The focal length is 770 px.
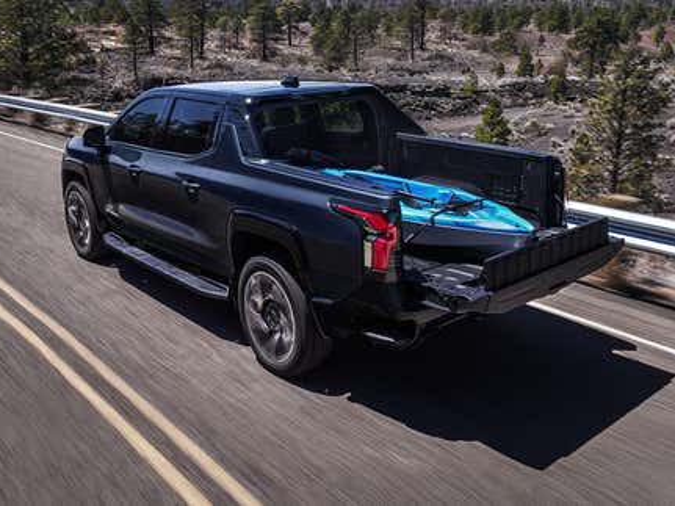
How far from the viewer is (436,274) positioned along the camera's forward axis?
201 inches

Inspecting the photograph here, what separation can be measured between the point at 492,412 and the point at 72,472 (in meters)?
2.49

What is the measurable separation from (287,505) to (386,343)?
1152mm

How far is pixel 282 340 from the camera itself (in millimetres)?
5295

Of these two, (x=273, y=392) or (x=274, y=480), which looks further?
(x=273, y=392)

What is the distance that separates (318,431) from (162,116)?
3227mm

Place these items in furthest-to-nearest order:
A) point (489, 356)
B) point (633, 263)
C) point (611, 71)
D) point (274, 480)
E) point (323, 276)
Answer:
point (611, 71) → point (633, 263) → point (489, 356) → point (323, 276) → point (274, 480)

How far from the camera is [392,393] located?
5102mm

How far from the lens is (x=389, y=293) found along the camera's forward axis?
4502 mm

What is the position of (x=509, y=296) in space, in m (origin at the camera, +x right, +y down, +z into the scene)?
(1.03, 0.26, 4.59)

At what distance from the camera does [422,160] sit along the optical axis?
6.50 metres

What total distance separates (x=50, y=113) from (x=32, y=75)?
125 ft

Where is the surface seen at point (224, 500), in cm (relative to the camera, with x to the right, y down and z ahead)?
(-57, 125, 391)

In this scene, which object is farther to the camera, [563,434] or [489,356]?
[489,356]

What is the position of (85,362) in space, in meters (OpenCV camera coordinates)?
(-1.80, 0.78, 5.55)

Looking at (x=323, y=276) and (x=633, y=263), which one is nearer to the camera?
(x=323, y=276)

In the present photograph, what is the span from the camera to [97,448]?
440 centimetres

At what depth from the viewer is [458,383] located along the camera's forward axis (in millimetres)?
5244

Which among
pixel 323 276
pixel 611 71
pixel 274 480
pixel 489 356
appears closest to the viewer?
pixel 274 480

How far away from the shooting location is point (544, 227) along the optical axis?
19.2 feet

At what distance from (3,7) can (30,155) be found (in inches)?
1674

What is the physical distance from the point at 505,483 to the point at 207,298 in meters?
3.17

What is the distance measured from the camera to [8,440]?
4485 millimetres
